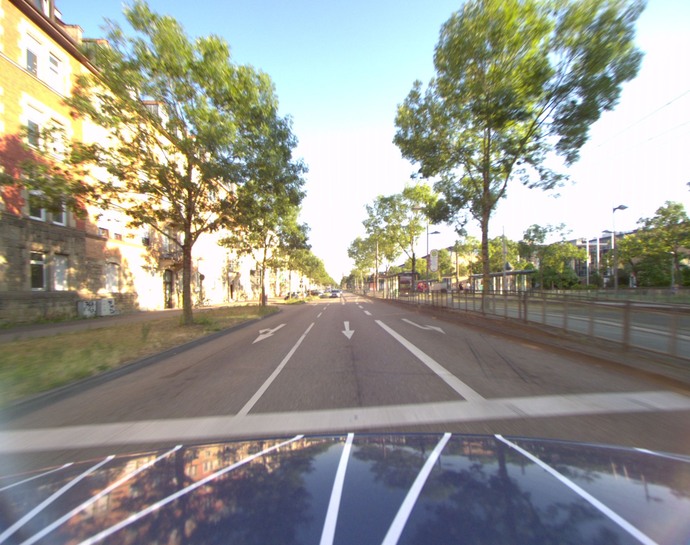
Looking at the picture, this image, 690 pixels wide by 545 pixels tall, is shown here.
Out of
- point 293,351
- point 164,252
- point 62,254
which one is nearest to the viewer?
point 293,351

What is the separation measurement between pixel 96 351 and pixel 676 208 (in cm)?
3769

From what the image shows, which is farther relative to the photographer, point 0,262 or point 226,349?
point 0,262

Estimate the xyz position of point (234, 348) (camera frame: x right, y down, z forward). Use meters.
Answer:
(-3.34, 2.32, 8.64)

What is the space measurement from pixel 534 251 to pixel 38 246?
31.6 m

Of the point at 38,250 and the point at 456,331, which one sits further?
the point at 38,250

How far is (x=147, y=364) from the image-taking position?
6625 millimetres

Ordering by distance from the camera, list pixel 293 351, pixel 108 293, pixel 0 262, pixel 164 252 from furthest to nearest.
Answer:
pixel 164 252 > pixel 108 293 > pixel 0 262 > pixel 293 351

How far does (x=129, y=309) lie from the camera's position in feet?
66.2

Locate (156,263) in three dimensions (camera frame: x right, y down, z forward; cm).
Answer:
(-1510, -68, 2358)

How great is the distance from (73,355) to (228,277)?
31.9 m

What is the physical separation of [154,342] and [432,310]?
42.0ft

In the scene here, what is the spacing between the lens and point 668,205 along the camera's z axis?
24528 millimetres

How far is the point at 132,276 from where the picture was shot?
20.6 meters

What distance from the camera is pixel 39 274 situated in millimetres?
16644

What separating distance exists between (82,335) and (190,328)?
12.8 ft

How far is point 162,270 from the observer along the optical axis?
2384cm

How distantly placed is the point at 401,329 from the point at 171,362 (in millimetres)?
7744

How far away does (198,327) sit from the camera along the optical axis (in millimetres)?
11612

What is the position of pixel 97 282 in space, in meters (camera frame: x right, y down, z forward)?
(-14.93, 0.67, 17.73)

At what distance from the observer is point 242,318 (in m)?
15.8

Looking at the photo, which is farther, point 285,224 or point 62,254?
point 285,224

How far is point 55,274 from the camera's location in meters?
15.4
